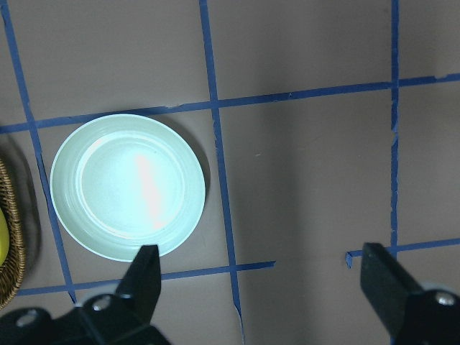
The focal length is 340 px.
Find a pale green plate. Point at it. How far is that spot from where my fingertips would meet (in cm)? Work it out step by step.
Where the fingertips would meet: at (259, 252), depth ~ 15.9 cm
Pale green plate: at (128, 188), depth ~ 45.3 cm
Forward = object depth - fingertip depth = 45.3 - 15.9 = 29.4 cm
Right of the fingertips ~ -15.6 cm
Down from the fingertips ~ -1.5 cm
Straight-line distance = sqrt(forward**2 + right**2 + down**2) = sqrt(29.4**2 + (-15.6)**2 + (-1.5)**2) = 33.3 cm
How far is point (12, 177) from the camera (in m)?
0.45
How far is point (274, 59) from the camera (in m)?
0.43
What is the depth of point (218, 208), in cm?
47.1
